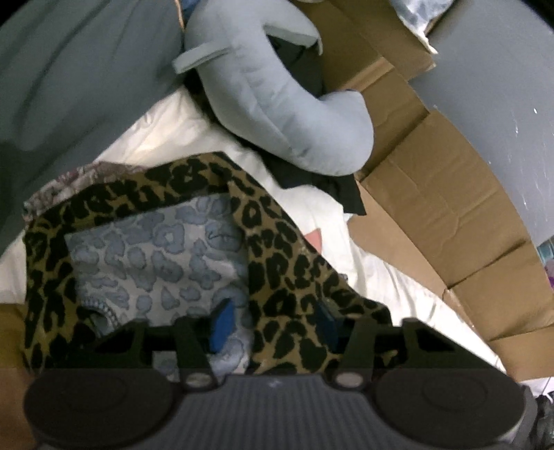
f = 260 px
Is the surface at 104,57 farther from the camera than the surface at 329,385? (Y/N)
Y.
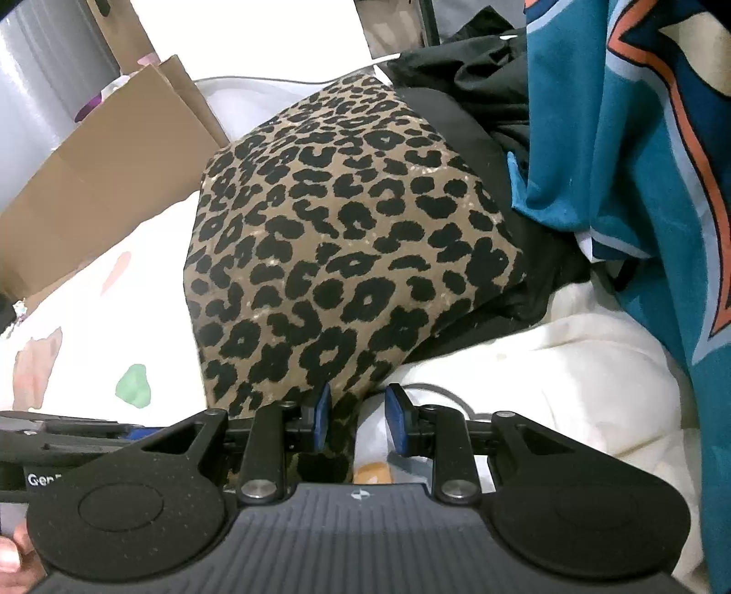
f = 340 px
Is the surface at 88,188 farther from the camera than the surface at 105,343? (Y/N)
Y.
